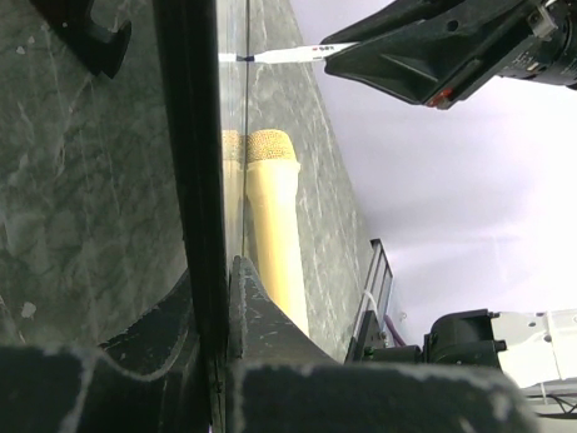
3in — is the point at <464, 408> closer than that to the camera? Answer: yes
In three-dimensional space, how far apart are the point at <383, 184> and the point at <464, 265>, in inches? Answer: 7.6in
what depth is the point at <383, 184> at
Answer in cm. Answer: 79.7cm
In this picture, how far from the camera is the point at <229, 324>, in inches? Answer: 3.5in
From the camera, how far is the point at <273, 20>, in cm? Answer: 59.1cm
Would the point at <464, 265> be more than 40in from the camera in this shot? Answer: no
